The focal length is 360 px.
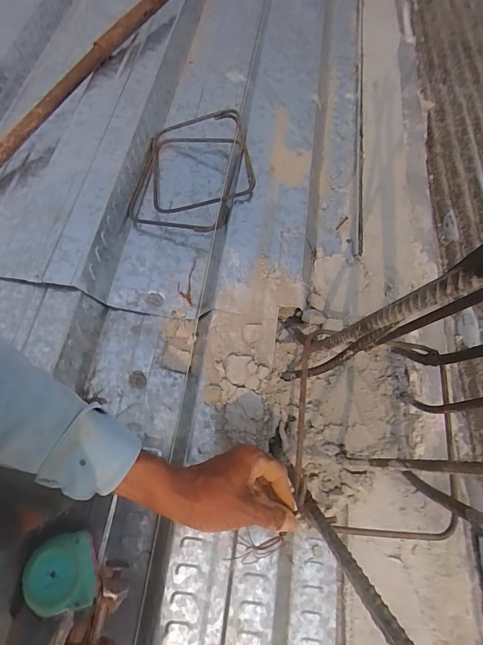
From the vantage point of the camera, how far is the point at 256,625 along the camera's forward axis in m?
0.40

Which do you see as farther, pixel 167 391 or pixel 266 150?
pixel 266 150

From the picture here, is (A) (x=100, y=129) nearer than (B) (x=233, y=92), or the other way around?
(A) (x=100, y=129)

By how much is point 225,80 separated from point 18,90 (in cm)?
46.0

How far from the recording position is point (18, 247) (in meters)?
0.56

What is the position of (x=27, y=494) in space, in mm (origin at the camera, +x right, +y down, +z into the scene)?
(-231, 186, 394)

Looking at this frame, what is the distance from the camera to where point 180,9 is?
86.9 centimetres

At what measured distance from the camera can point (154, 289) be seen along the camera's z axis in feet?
1.98

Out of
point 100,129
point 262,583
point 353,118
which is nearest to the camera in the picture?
point 262,583

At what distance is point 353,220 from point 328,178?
0.11 meters

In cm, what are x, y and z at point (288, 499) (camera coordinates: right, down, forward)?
(4.9, 18.2, 37.5)

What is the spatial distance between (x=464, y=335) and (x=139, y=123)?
1.05 m

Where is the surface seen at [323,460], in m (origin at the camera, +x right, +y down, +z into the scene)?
(0.112, 0.188, 0.496)

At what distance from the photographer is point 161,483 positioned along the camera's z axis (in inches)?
13.06

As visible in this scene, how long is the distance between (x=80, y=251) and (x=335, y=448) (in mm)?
476

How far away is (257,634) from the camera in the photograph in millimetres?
393

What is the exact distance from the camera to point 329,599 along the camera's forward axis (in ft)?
1.49

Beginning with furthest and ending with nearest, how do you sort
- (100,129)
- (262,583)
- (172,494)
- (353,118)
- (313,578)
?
(353,118)
(100,129)
(313,578)
(262,583)
(172,494)

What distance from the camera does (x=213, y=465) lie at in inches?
14.16

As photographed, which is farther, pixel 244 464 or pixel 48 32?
pixel 48 32

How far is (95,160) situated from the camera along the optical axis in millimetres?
636

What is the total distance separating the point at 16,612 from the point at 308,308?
0.54 metres

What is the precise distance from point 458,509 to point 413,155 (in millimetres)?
934
